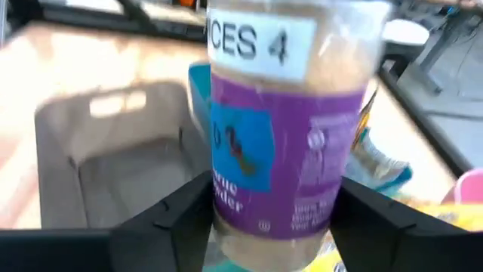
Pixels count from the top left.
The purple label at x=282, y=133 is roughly 4.1 centimetres across.
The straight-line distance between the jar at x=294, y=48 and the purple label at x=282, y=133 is 2.1 centimetres.
